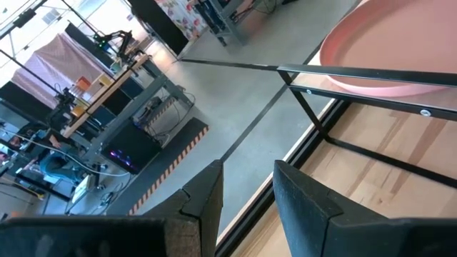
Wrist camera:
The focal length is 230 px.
If I wanted my jaws lined up with the peach-pink plate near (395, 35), how far would I slide sideways, in cm? No need to be exact. Answer: right: 18
Measured only along the gripper's pointing direction, how far away from the fingertips is the peach-pink plate, in cm? No need to be exact. Number only. Answer: 19
My hand camera: how far up or down to the peach-pink plate from my aim, in cm? No need to be exact. Answer: up: 7
